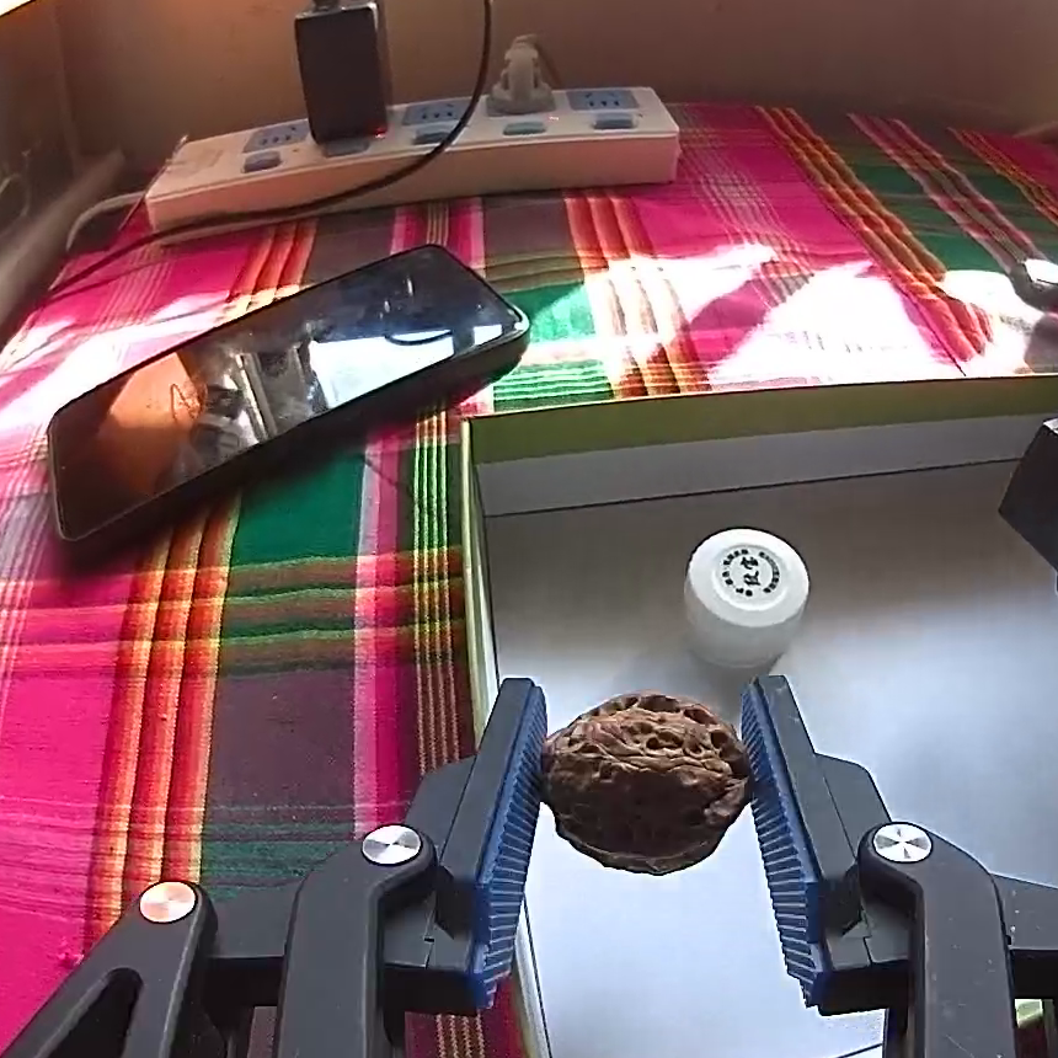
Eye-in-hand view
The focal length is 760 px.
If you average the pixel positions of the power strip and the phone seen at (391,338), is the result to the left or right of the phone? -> right
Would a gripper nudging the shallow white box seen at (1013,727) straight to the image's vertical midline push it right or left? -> left
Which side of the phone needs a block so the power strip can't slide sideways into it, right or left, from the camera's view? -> right
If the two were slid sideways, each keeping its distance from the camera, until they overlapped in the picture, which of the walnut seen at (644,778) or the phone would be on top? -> the walnut
